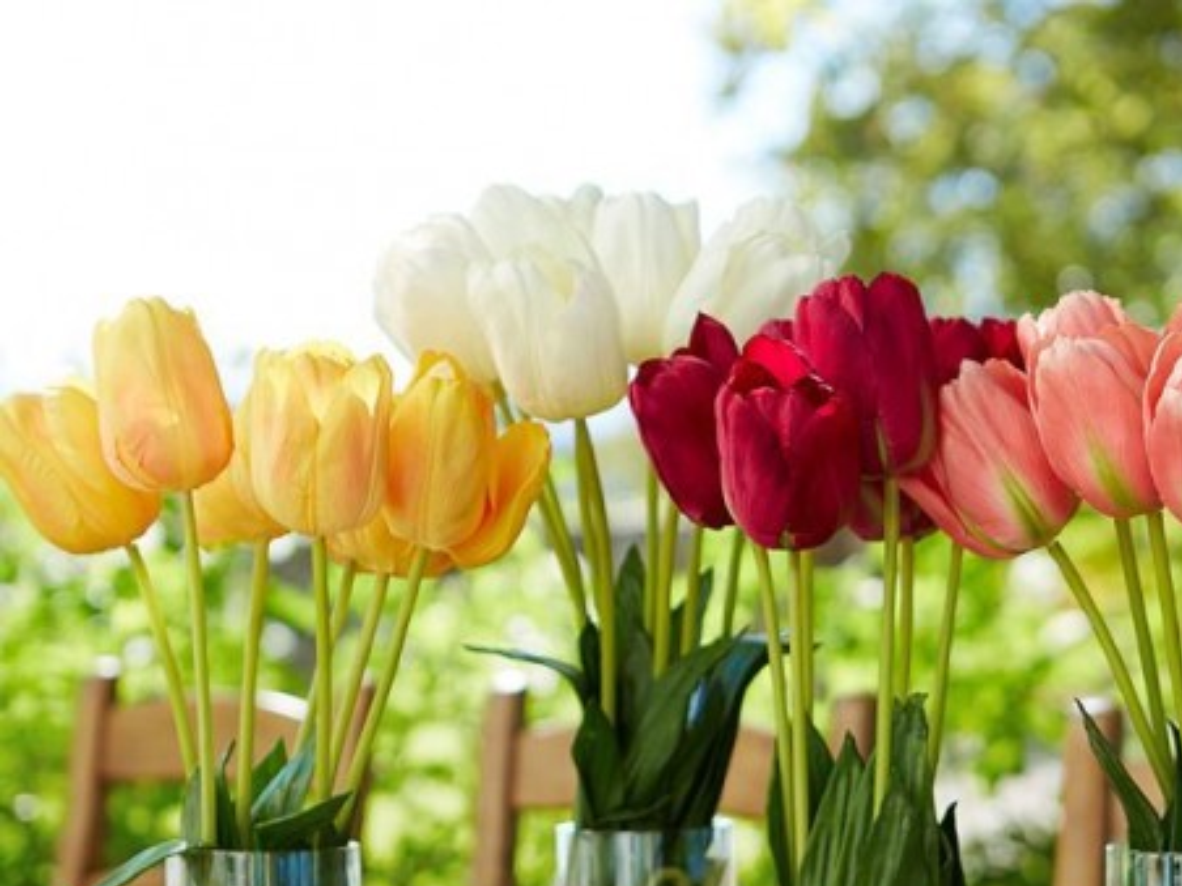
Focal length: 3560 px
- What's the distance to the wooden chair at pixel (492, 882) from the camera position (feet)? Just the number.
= 9.1
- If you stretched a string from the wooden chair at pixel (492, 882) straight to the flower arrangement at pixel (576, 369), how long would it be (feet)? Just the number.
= 3.7
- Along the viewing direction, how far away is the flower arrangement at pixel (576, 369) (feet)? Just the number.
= 5.5
